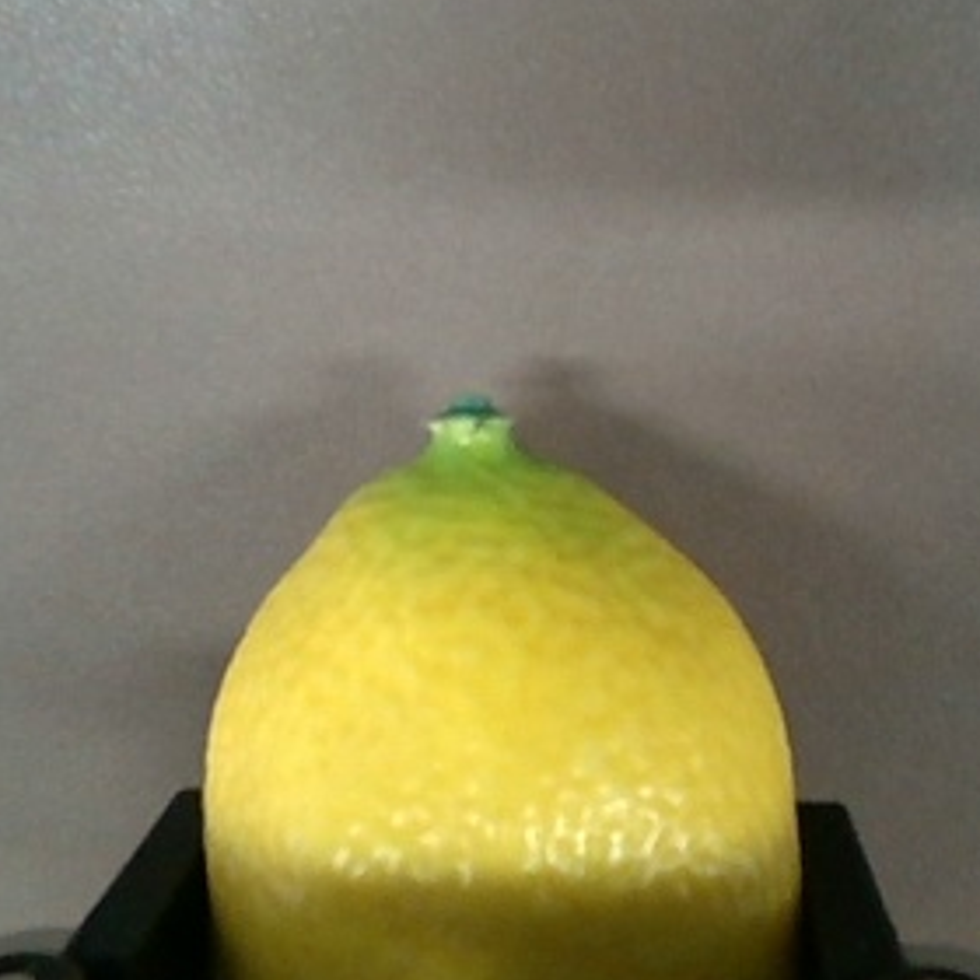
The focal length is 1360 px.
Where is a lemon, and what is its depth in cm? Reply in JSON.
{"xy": [502, 771], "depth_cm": 12.0}
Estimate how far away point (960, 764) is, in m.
0.181
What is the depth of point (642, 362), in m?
0.166
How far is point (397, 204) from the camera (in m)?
0.160
